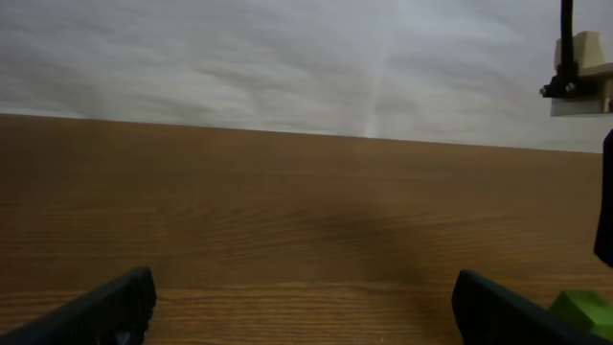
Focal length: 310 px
With the gripper as reference, the green cube located at <583, 309> sits to the right.
The approach-axis offset between the TCP and the green cube located at <583, 309> is 0.08 m.
In the camera picture, the jaws need to travel toward the green cube located at <583, 309> by going down.
